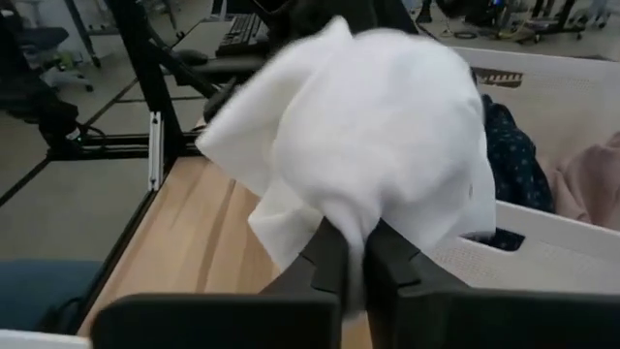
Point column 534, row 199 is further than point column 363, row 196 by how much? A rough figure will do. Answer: 7 inches.
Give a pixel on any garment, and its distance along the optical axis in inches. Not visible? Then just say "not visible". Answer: column 351, row 222, 4 inches
